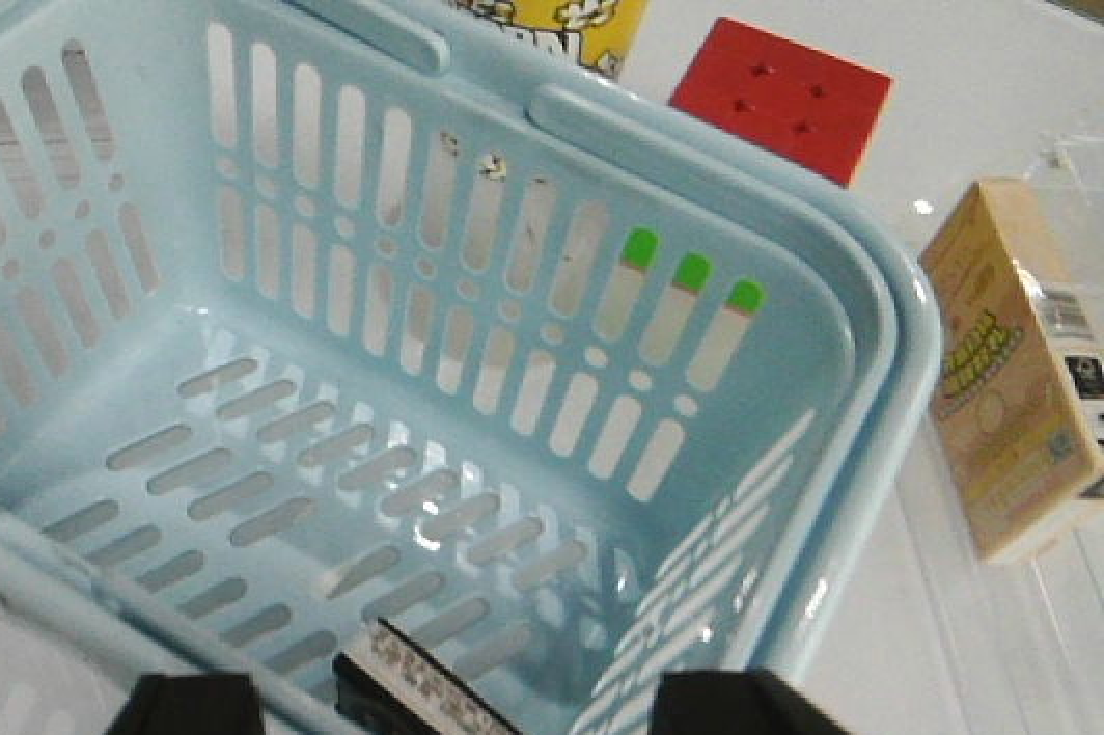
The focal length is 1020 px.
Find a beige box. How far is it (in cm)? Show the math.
Location: (1017, 399)
Opposite edges: (1003, 180), (1029, 555)
Apparent span = sqrt((1029 - 1003)^2 + (555 - 180)^2) = 376 px
Real span: about 16.6 cm
Distance = focal length * real span / apparent span = 1020 * 16.6 / 376 = 45.0 cm
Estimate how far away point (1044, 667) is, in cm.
43.8
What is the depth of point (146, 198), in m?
0.424
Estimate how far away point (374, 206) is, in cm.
39.1
